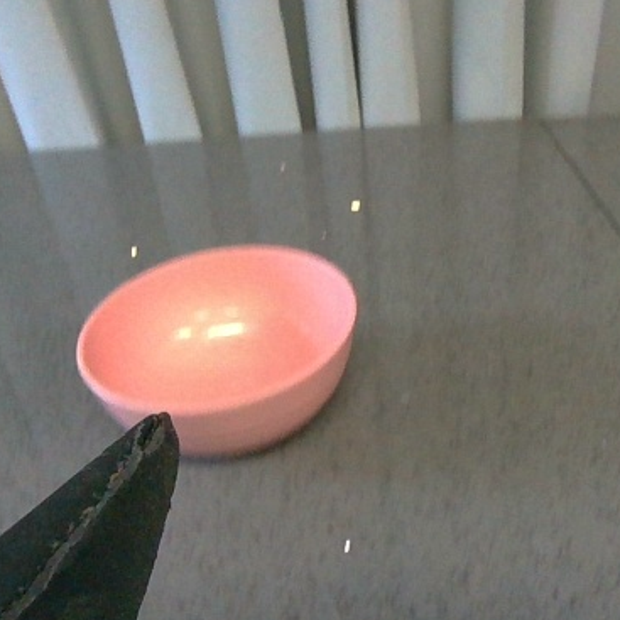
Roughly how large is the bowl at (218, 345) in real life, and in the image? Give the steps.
Physical size ≈ 12.5 cm
Edge pixels: (76, 351), (348, 351)
Apparent size = 348 − 76 = 272 px
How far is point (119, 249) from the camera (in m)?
0.515
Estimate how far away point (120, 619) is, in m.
0.083
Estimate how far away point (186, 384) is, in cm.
36.4
